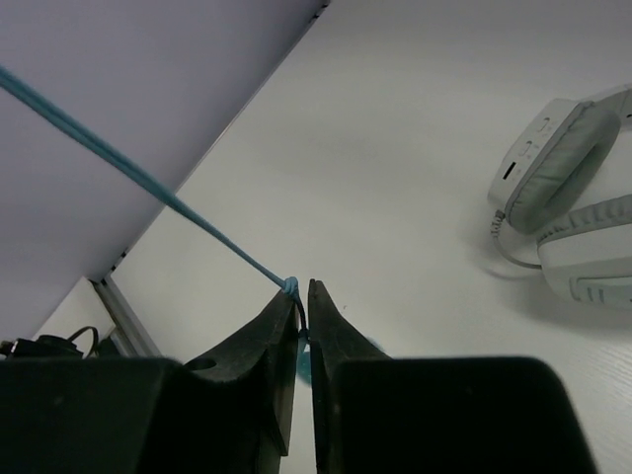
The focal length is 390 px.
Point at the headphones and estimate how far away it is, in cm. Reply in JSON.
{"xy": [556, 157], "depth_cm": 27.5}
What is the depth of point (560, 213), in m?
0.319
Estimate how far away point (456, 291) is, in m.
0.353
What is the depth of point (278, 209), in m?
0.529
